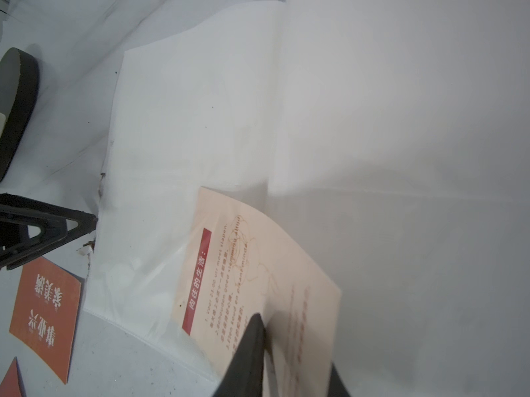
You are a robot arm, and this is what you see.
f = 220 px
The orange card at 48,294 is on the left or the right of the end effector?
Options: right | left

left

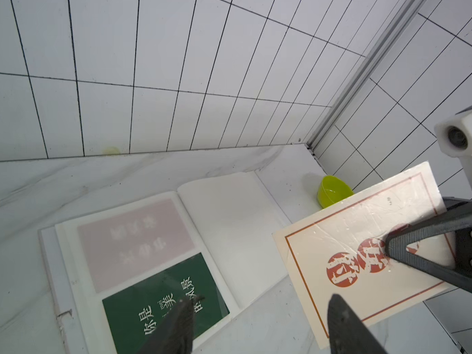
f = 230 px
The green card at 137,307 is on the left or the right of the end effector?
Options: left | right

left

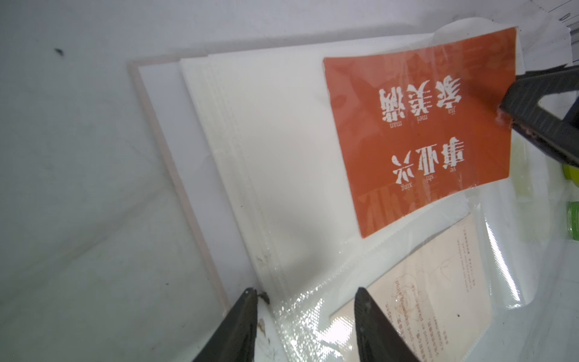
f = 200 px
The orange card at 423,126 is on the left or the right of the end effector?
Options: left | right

right

